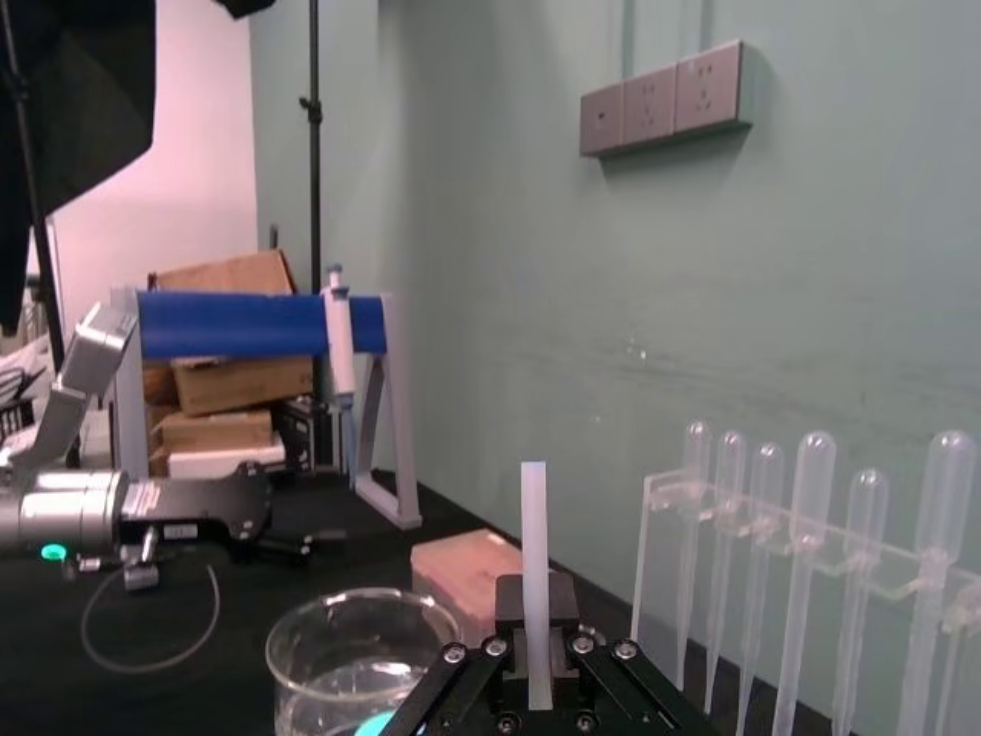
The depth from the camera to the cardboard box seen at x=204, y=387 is 1790 mm.
